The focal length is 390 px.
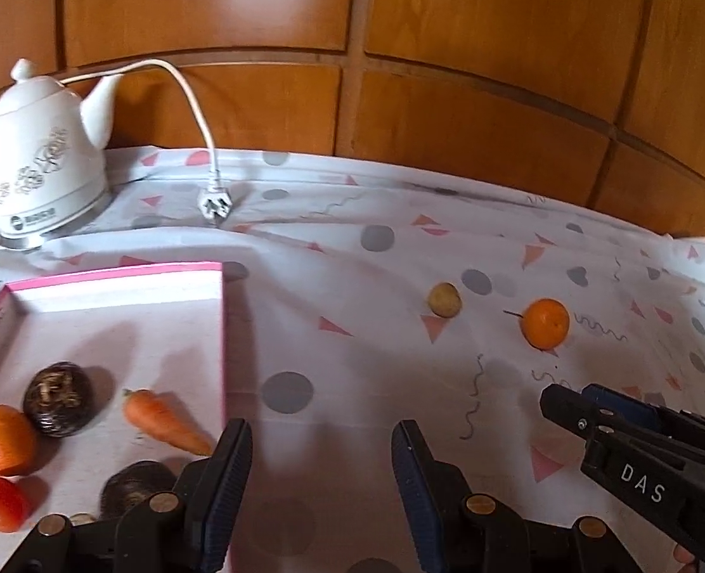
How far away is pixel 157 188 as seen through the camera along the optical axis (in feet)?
1.332

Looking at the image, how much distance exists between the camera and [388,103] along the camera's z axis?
1.431 feet

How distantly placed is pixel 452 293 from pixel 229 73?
1.167ft

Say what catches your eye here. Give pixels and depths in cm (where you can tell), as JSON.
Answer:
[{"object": "carrot", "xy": [161, 419], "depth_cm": 16.9}, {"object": "dark round fruit", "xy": [59, 399], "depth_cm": 15.6}, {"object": "pink-rimmed box", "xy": [215, 340], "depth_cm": 23.7}, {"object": "tomato", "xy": [2, 505]}, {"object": "white electric kettle", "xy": [38, 162], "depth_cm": 26.8}]

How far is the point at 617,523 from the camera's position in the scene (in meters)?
0.169

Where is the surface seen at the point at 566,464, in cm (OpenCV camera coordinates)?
(14.2, 11.0, 20.5)

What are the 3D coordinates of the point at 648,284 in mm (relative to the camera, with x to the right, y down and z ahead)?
(379, -13, 390)

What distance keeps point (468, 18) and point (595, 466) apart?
1.511 ft

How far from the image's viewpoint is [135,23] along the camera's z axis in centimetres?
33.7

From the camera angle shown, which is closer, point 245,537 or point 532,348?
point 245,537

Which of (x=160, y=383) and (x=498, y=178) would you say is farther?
(x=498, y=178)

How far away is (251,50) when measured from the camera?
386 millimetres

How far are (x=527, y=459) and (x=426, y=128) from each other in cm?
39.2

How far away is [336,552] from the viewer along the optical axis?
5.81 inches

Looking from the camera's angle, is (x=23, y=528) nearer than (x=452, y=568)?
No

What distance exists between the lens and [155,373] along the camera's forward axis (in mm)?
209

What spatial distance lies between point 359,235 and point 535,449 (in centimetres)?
22.8

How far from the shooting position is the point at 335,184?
1.469ft
